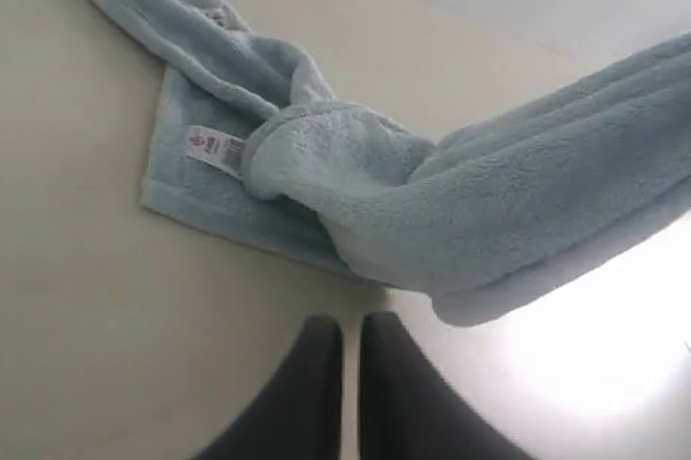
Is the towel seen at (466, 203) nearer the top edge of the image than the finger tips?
Yes.
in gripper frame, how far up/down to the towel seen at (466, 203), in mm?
Down: 60 mm.
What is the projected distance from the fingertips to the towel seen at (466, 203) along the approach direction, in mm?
About 265 mm.
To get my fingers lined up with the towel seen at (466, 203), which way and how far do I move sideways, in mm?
Right: 63 mm.
